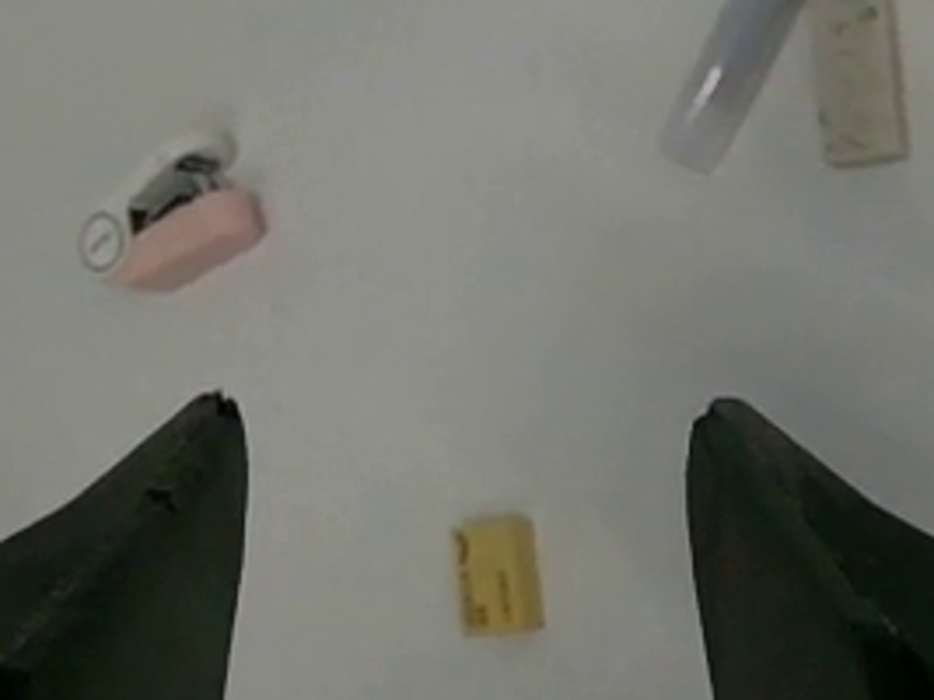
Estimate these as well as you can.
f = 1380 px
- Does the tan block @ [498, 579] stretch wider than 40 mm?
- no
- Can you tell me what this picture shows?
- Two dark gripper fingers reach over a pale surface holding a small yellow block, a pink and white stapler-like gadget, a translucent tube and a beige rectangular piece.
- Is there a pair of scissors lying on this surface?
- No, there are no scissors in view.
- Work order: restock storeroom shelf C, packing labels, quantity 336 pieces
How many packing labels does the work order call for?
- 336 pieces
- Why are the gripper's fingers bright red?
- They aren't red; the gripper's fingers are dark, nearly black.
